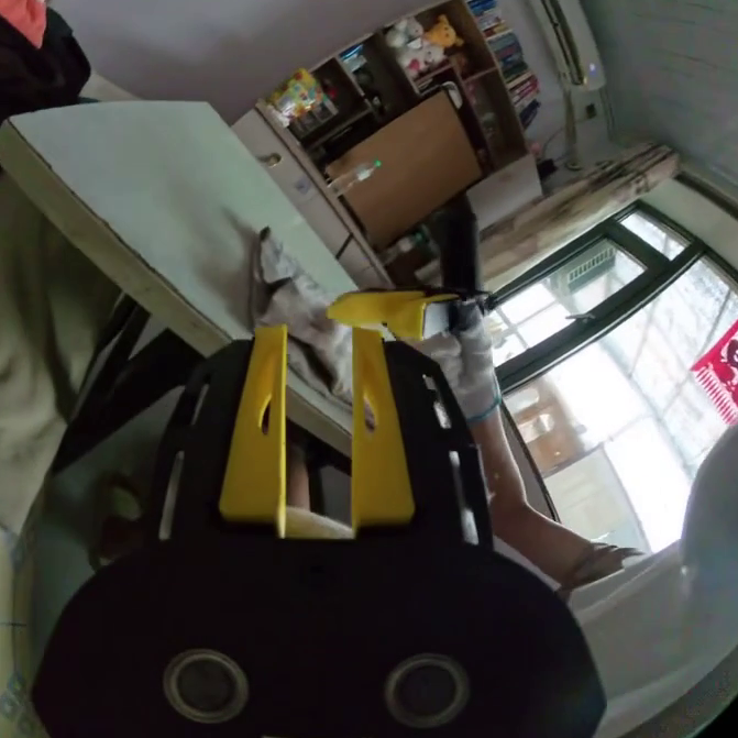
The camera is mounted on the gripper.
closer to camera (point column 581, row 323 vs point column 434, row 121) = point column 434, row 121
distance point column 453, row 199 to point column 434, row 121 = 45 cm
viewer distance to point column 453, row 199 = 152 cm
